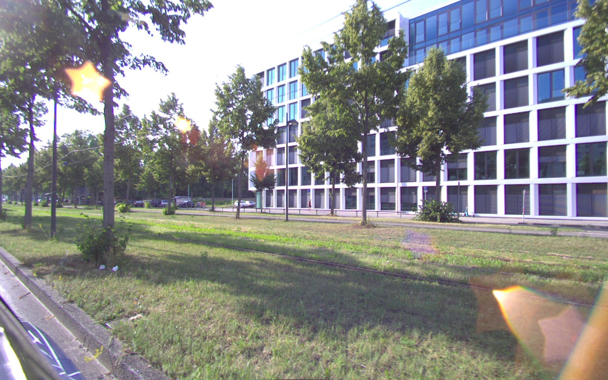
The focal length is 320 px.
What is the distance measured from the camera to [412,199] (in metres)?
37.5

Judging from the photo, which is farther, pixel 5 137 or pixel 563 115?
pixel 563 115

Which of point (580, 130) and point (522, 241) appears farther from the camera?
point (580, 130)

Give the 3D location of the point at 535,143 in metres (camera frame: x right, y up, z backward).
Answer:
(22.13, 4.11, -29.66)

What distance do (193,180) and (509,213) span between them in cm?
4174

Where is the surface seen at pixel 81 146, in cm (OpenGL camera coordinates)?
(-3267, 614, -4730)

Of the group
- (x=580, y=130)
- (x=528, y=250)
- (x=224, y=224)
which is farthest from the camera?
(x=580, y=130)

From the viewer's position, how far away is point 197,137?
2765 centimetres

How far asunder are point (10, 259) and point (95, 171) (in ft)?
130

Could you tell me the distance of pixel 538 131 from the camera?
97.5ft

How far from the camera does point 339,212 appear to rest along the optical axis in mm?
43889

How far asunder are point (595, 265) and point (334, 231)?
892 cm

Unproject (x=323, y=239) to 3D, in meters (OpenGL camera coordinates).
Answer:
(0.86, -1.74, -11.27)

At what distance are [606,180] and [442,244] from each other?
27.2m

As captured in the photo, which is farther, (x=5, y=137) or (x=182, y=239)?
(x=5, y=137)

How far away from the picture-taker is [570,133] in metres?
28.0

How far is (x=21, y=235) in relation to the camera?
1203 centimetres

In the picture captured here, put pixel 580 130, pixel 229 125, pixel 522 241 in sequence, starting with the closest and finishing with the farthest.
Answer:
pixel 522 241 → pixel 229 125 → pixel 580 130

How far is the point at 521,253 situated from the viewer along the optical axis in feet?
25.6

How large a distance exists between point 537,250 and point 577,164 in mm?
26718

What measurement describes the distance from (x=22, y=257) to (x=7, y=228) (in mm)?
10665

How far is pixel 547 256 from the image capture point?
24.9ft

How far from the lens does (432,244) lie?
9630 millimetres
